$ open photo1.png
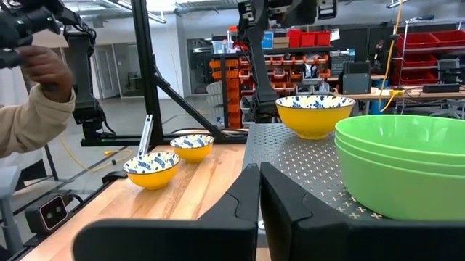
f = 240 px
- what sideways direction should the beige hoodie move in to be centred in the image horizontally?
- Right.
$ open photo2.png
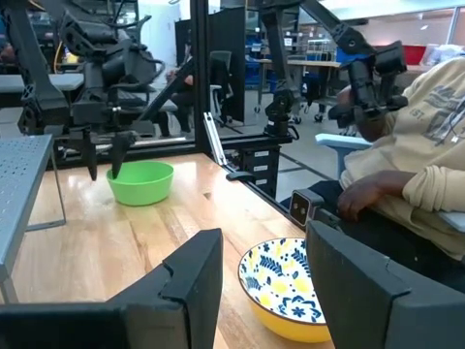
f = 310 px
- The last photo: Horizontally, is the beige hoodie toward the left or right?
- Right.
